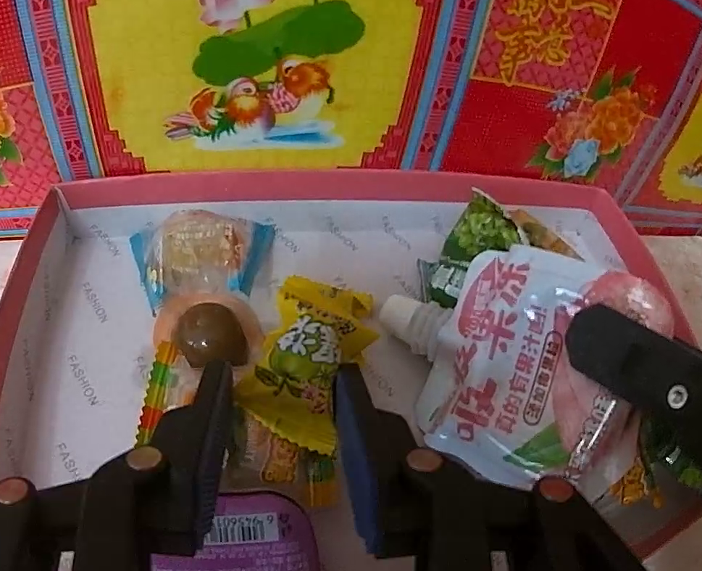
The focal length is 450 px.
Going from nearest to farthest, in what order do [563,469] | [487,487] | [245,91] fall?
1. [487,487]
2. [563,469]
3. [245,91]

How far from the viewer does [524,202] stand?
0.21m

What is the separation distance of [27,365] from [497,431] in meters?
0.16

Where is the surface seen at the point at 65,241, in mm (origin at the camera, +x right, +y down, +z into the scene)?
(-124, -18, 163)

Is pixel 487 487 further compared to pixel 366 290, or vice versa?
pixel 366 290

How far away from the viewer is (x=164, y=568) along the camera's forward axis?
9.1cm

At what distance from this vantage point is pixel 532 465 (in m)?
0.11

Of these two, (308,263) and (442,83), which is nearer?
(442,83)

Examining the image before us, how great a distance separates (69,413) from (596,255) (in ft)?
0.86

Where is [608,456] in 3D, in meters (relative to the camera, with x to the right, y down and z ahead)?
(0.074, 0.048, 0.103)

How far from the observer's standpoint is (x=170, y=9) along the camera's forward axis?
0.375ft

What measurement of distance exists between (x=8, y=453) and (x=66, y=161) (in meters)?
0.12

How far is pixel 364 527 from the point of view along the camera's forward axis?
7.7 centimetres

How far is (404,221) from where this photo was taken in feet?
0.69

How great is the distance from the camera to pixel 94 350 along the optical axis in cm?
14.5

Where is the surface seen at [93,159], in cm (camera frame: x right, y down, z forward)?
(-10.3, -5.1, 15.2)

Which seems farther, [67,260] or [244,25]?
[67,260]

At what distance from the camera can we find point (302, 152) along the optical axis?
0.574 ft

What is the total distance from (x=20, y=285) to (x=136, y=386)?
0.190ft

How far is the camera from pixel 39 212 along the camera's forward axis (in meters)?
0.14

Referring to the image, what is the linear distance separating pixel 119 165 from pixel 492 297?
0.15 m

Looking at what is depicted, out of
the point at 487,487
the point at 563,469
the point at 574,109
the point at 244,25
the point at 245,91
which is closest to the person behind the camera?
the point at 487,487

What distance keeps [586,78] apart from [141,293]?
0.22 metres
